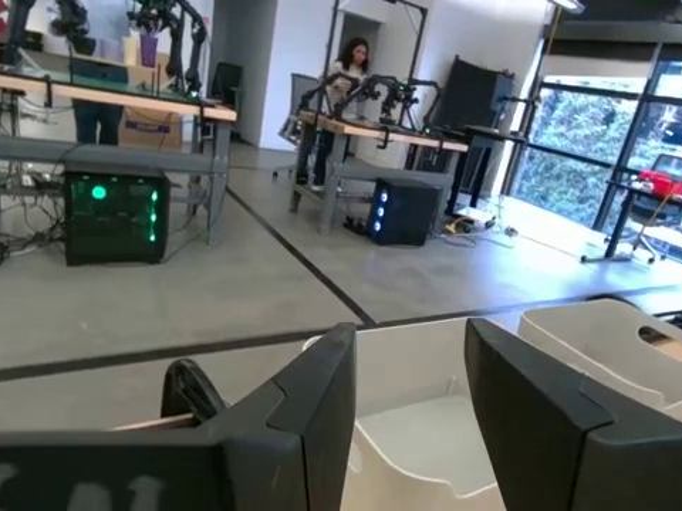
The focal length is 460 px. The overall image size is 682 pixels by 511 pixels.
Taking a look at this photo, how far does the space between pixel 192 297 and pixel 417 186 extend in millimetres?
1676

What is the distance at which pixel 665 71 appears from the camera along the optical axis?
12.256ft

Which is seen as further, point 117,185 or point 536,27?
point 536,27

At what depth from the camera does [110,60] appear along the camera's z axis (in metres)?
2.494

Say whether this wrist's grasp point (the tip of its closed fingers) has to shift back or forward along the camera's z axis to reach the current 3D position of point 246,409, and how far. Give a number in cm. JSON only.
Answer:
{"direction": "back", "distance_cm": 4.3}

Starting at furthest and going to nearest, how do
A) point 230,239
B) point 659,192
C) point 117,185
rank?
1. point 659,192
2. point 230,239
3. point 117,185

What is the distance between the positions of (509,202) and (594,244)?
41.34 inches

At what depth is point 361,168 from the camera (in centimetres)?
314.8

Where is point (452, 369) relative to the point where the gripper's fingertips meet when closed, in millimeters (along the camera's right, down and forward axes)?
(84, 82, 298)

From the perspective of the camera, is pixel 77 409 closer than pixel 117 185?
Yes

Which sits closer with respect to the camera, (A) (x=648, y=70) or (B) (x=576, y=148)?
(A) (x=648, y=70)

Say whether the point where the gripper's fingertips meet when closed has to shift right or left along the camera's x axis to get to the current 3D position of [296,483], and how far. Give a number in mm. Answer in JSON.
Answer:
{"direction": "left", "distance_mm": 22}

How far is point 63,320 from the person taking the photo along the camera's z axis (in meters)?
1.905

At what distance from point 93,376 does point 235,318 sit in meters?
0.617

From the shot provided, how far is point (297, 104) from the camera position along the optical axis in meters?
3.576

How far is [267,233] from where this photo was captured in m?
3.168

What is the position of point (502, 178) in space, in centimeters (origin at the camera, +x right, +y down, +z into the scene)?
(174.0, -83.4, 488.1)

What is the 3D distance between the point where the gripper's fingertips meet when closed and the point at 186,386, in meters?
0.279

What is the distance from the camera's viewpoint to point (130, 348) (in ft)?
5.880

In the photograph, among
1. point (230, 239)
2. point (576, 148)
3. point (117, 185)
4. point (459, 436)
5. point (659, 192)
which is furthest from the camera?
point (576, 148)

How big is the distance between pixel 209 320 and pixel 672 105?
4050 millimetres

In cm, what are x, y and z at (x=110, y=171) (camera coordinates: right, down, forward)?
(-108.2, -39.7, 222.5)

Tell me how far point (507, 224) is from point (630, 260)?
3.573ft

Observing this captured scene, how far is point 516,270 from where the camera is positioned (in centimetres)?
323.0

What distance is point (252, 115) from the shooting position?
5239 mm

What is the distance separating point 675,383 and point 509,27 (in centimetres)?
467.9

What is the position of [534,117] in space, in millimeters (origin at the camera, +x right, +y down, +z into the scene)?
(2004, -1431, 4653)
